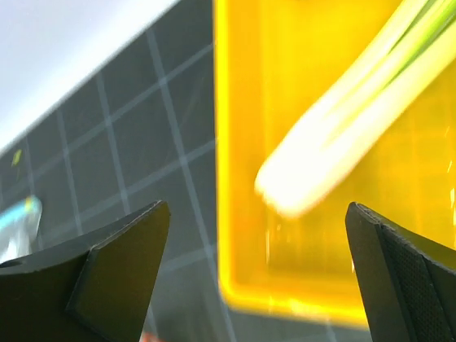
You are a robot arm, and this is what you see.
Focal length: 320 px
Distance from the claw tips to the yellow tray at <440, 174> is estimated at 0.17 m.
